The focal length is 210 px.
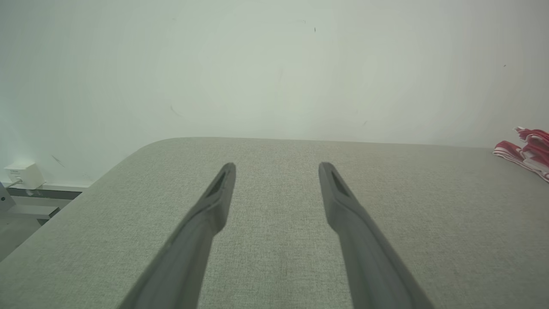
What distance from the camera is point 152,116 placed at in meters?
0.618

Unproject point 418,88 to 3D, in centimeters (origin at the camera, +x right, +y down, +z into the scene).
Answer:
(41.4, -17.5, 58.8)

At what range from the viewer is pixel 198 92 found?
0.590m

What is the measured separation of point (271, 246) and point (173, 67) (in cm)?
54.2

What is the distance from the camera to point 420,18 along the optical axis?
0.512 meters

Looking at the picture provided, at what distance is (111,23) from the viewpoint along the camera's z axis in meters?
0.515

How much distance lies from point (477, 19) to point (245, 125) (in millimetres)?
684

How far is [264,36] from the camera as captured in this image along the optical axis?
531 millimetres

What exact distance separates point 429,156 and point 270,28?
471mm

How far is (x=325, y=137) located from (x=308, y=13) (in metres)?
0.338

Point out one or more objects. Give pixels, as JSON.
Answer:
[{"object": "small white box", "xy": [22, 174]}, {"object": "garment", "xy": [525, 149]}]

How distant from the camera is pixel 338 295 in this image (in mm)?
186

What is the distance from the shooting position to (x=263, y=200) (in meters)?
0.283

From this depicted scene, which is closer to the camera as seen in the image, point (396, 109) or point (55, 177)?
point (396, 109)

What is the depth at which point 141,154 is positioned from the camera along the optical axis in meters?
0.426

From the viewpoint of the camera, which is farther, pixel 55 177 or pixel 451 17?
pixel 55 177

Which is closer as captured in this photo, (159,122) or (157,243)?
(157,243)

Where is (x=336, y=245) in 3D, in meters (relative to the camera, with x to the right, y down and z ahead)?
(0.067, 0.104, 0.226)
